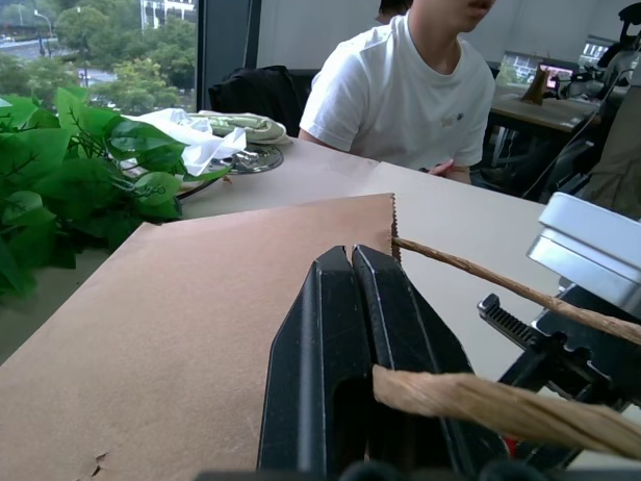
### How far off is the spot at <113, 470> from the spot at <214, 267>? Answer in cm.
About 7.6 cm.

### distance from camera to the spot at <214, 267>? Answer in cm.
About 15.8 cm.

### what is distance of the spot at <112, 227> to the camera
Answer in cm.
About 38.0 cm.

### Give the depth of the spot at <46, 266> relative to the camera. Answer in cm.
About 35.6 cm.

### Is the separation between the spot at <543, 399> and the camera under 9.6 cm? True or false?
True.

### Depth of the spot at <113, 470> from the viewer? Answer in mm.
About 98 mm.

